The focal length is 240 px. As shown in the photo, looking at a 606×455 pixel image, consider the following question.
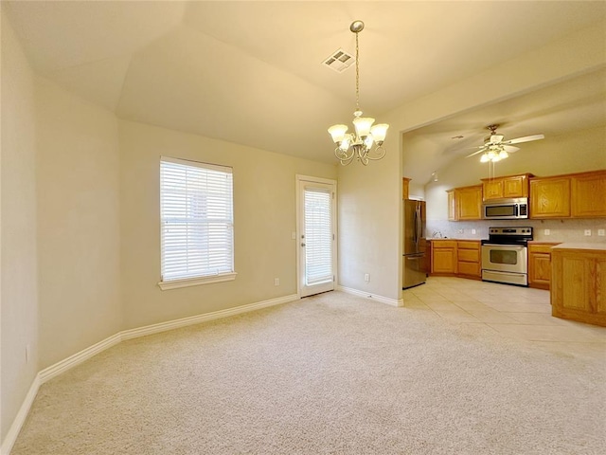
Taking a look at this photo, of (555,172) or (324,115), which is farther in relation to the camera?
(555,172)

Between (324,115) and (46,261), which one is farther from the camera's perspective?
(324,115)

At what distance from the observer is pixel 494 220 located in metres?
5.89

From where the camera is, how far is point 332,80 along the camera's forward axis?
3.08 metres

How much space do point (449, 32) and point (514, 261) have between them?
16.6ft

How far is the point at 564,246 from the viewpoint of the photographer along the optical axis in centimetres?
336

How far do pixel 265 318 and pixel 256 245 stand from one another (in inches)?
43.3

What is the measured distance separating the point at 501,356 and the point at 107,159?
14.9 ft

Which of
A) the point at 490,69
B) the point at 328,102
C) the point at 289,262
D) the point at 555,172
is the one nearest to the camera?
the point at 490,69

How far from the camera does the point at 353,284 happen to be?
4.66m

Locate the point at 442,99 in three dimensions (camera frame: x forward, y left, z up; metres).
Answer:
(3.24, -1.85, 1.70)

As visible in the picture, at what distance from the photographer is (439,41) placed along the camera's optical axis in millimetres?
2418

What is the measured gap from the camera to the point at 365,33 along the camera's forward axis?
2332 millimetres

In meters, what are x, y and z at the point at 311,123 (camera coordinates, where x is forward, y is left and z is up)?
(3.80, -0.12, 1.61)

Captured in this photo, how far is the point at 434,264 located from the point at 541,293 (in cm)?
212

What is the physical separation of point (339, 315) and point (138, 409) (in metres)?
2.52

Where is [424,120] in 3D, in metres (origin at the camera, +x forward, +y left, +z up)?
(3.44, -1.71, 1.50)

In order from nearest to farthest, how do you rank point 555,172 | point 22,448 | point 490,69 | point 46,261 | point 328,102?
point 22,448 < point 46,261 < point 490,69 < point 328,102 < point 555,172

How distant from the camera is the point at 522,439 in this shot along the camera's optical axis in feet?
4.81

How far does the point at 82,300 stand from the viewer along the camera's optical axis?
2.42 metres

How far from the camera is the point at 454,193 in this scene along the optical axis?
6.45 m

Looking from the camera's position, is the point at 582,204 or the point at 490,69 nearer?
the point at 490,69

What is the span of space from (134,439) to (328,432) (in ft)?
3.88
